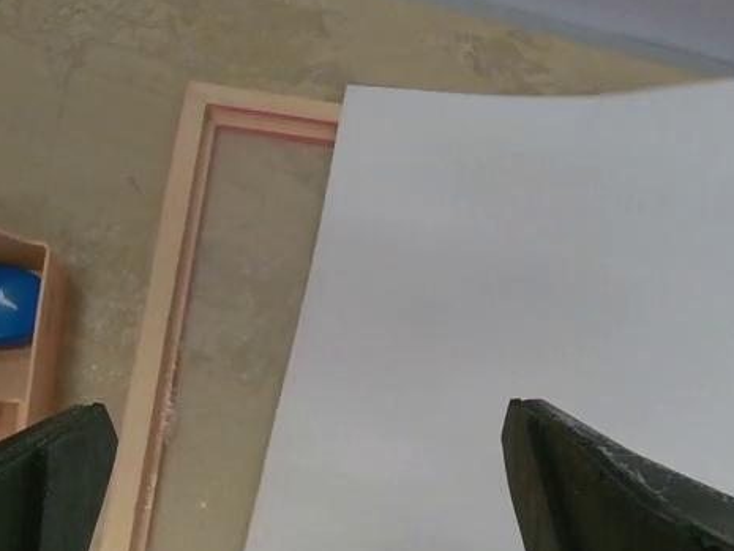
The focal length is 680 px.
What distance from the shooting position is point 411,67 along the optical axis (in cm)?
47.5

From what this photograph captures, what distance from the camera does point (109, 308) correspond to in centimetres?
38.2

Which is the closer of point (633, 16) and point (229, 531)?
point (229, 531)

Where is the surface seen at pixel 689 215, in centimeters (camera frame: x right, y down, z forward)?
(15.6, -2.9, 33.4)

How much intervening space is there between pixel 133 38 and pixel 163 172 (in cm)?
10.1

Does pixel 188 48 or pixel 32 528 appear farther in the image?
pixel 188 48

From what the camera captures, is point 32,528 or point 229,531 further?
point 229,531

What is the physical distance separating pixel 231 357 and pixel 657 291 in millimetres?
226

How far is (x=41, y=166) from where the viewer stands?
1.327 ft

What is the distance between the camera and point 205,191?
0.416 meters

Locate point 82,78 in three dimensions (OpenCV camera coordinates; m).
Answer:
(-0.181, -0.125, 0.430)

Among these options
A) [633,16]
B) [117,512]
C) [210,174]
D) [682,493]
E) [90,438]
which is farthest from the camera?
[633,16]

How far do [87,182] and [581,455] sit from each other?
0.369 meters

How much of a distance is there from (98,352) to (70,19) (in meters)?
0.227

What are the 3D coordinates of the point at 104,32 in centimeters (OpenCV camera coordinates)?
(-17.2, -15.9, 44.4)

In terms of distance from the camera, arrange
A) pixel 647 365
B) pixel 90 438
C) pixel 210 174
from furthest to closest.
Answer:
pixel 210 174, pixel 647 365, pixel 90 438

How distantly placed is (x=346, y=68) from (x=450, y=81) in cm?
7.3

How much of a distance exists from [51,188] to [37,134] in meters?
0.038

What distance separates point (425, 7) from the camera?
0.495 metres

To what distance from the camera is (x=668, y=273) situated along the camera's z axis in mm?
327

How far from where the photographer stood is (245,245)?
40.8cm

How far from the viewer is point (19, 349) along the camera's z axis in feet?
1.182

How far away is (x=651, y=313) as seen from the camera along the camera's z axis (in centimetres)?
32.1
